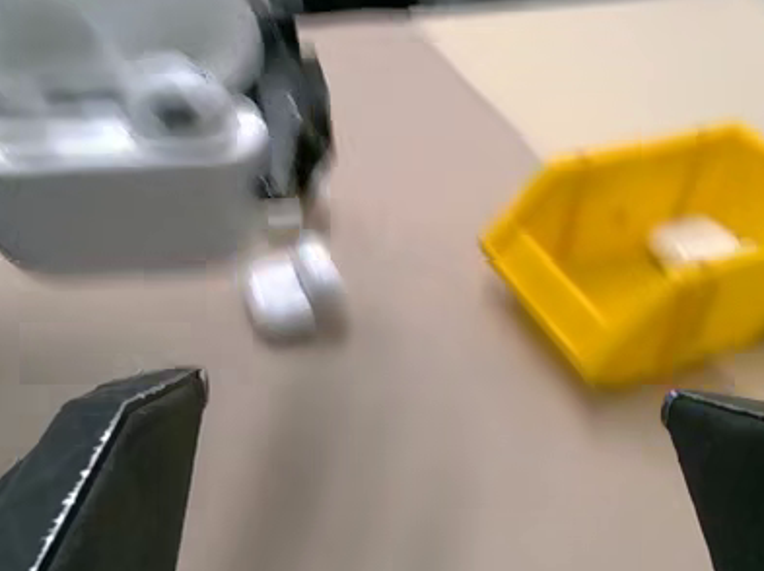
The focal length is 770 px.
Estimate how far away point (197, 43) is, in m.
0.136
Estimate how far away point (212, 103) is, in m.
0.130
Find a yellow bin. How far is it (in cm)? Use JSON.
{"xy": [632, 315], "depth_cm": 35.0}
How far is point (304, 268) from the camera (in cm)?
42.1
